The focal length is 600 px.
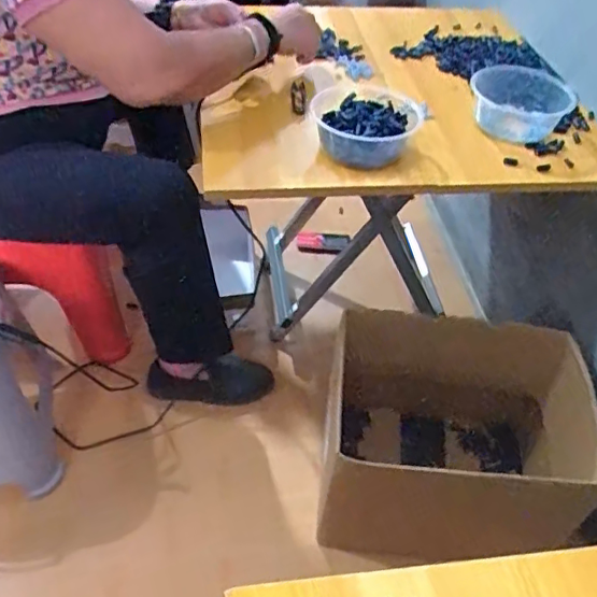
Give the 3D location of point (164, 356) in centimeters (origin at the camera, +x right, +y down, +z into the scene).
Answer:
(-26.1, 11.3, 115.8)

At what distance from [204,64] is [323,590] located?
76.5 cm

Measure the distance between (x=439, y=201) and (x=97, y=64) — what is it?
0.913 metres

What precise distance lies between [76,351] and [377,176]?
0.834 metres

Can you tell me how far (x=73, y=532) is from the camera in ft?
3.156

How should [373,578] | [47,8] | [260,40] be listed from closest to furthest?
[373,578], [47,8], [260,40]

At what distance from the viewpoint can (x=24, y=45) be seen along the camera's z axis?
866 mm

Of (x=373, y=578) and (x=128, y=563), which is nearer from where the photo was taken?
(x=373, y=578)

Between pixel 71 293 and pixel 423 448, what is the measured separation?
29.10 inches

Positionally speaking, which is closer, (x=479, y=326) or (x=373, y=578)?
(x=373, y=578)

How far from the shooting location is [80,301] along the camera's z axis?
3.987 feet

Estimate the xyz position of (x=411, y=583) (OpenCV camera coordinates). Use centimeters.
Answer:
(8.0, 20.2, 41.8)

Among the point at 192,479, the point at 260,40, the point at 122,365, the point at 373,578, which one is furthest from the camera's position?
the point at 122,365

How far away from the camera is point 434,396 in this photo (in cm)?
104.9

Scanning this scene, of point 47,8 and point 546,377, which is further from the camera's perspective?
point 546,377

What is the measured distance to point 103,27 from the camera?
33.30 inches

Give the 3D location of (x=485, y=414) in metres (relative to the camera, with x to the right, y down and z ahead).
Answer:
(0.327, 0.203, 1.039)

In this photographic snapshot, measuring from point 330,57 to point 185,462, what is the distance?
0.743m

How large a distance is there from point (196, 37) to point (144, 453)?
695mm

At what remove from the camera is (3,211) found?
1.065 metres

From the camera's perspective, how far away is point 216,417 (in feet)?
3.661

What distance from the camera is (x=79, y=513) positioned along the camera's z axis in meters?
0.984

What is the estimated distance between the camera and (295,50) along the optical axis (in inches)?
38.32
